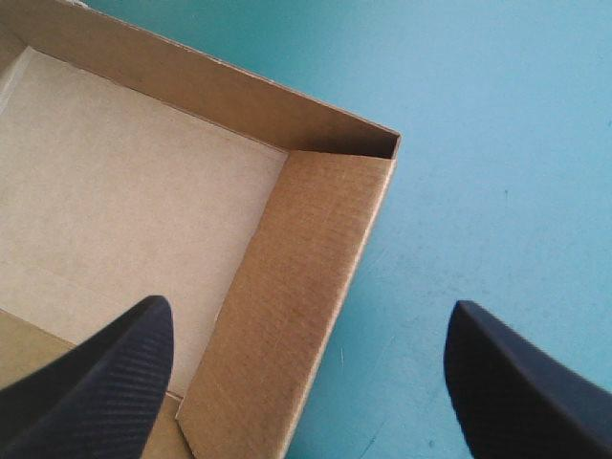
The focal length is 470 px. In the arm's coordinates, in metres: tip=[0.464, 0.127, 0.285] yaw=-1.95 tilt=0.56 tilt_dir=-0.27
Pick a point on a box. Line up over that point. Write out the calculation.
Box: pixel (166, 172)
Spot straight below the gripper: (318, 319)
Offset right in the image ≈ -0.111 m
Offset up in the image ≈ 0.093 m
Image right, in the arm's axes = (cos(yaw), sin(yaw)) = (cos(-1.95), sin(-1.95)) = (-0.370, -0.929)
Image up, in the arm's axes = (-sin(yaw), cos(yaw)) = (0.929, -0.370)
Move = offset right × image right + offset up × image up = -0.111 × (-0.370, -0.929) + 0.093 × (0.929, -0.370) = (0.127, 0.069) m
Target = tip + move = (0.464, 0.127) + (0.127, 0.069) = (0.591, 0.196) m
Length of the move = √(0.127² + 0.069²) = 0.145 m
Lined up to begin with (within 0.02 m)? 0.145 ≥ 0.02, so no
